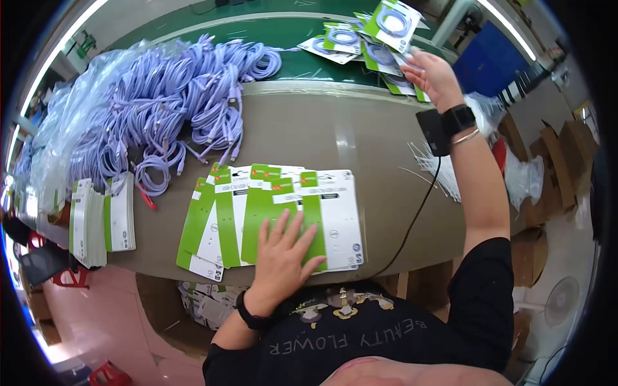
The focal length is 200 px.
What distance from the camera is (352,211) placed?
359 mm

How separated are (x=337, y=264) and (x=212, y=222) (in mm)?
236

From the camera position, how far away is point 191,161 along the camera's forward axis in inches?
14.14

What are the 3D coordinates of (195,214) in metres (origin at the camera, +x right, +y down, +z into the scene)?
(-0.202, 0.033, 0.330)

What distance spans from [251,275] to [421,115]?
14.72 inches

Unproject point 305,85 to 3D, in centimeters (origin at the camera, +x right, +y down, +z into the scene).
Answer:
(0.4, -26.7, 42.2)

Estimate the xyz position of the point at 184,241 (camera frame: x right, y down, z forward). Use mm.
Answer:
(-226, 84, 317)

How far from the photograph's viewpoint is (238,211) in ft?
1.114

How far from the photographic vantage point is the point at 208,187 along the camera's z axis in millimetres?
341

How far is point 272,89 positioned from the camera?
1.358 ft

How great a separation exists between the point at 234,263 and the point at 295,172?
0.650 ft

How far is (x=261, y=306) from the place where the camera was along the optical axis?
262mm

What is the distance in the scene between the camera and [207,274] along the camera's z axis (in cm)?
31.0

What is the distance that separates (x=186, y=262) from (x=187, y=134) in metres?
0.265

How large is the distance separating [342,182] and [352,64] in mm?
350

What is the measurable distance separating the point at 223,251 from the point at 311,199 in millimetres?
186

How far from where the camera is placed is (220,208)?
0.337 m

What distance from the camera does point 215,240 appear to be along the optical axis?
1.062 feet
